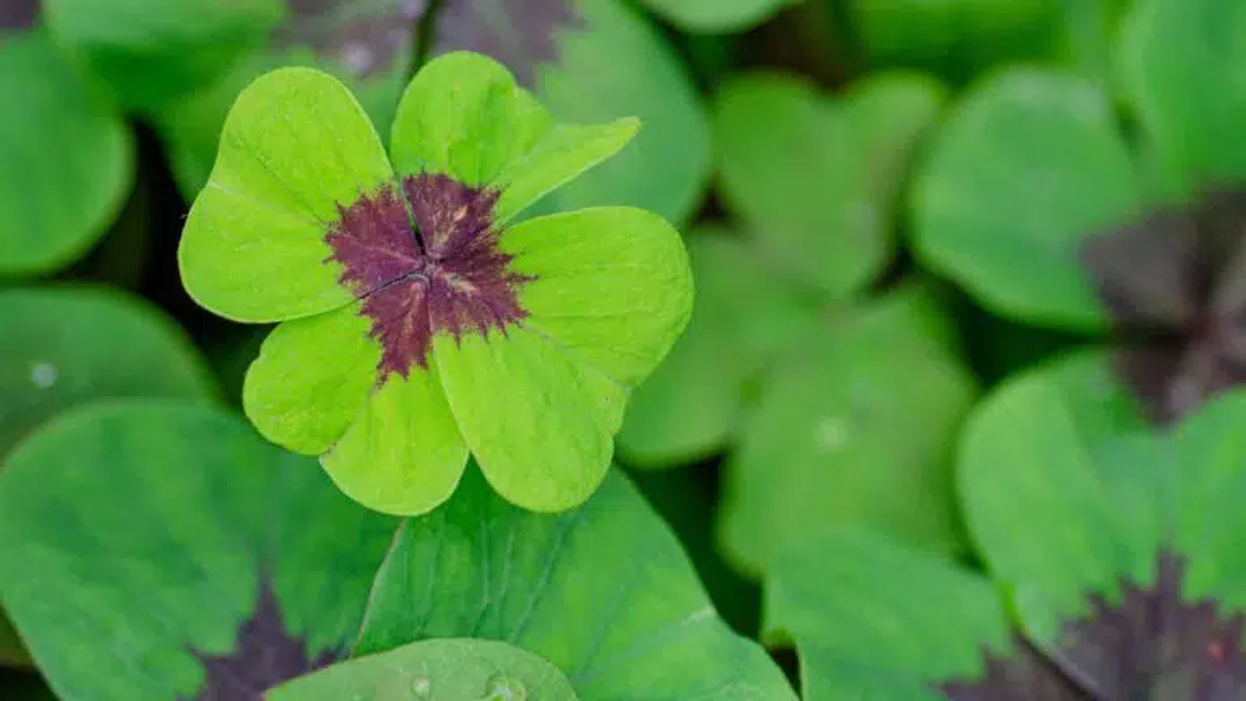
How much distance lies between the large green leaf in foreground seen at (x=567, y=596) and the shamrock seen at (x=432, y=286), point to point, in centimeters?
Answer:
My estimate is 3.4 cm.
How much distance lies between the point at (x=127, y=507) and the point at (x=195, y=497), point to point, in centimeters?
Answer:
My estimate is 0.8 cm.
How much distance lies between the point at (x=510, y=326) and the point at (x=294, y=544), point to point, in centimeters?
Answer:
My estimate is 4.1 cm.
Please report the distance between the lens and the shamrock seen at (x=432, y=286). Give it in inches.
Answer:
Close to 7.9 in.
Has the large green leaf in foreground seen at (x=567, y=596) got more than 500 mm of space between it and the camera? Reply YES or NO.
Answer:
NO
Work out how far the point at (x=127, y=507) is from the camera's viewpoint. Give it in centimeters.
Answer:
22.3 cm or so.
